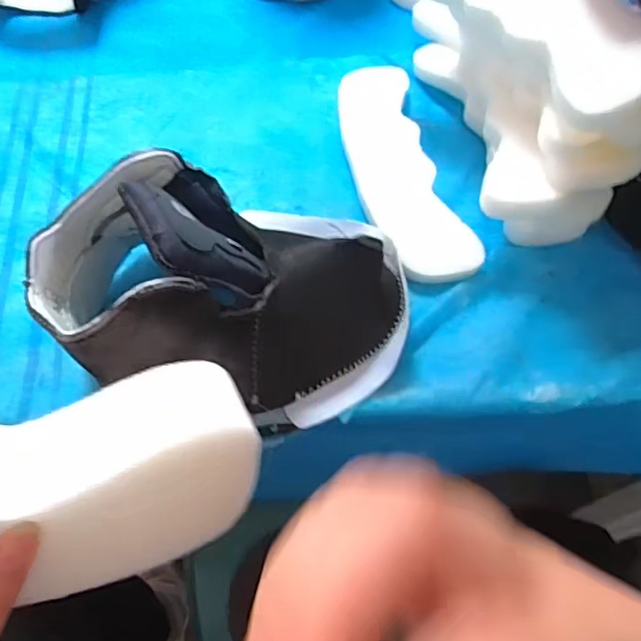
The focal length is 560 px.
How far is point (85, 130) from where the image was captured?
55.3 cm

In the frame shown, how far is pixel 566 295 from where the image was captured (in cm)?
49.7

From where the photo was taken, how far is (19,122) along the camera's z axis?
0.550 metres

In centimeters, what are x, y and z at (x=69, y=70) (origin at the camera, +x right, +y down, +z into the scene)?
(-28.2, -27.9, 59.7)

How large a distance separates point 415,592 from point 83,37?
716 millimetres

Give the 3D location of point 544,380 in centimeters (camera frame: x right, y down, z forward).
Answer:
(16.4, 4.6, 46.2)

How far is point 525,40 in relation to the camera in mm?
448

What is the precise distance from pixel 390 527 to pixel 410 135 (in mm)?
504

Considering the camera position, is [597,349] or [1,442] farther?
[597,349]

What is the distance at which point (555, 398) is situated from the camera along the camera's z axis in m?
0.456

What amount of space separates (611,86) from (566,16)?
7.2 centimetres

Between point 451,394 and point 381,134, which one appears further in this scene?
point 381,134

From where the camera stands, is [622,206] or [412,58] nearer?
[622,206]

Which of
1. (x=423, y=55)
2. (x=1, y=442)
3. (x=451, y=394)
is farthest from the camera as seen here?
(x=423, y=55)

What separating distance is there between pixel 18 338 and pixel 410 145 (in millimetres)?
388

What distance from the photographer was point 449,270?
48.9cm

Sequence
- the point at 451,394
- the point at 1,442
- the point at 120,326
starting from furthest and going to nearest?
the point at 451,394 → the point at 120,326 → the point at 1,442

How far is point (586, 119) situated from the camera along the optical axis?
1.374ft

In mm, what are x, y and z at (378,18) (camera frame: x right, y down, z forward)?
(60, -346, 677)

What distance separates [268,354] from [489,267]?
213 mm

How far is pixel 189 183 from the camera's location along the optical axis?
375 mm

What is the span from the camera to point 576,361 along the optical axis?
18.53 inches
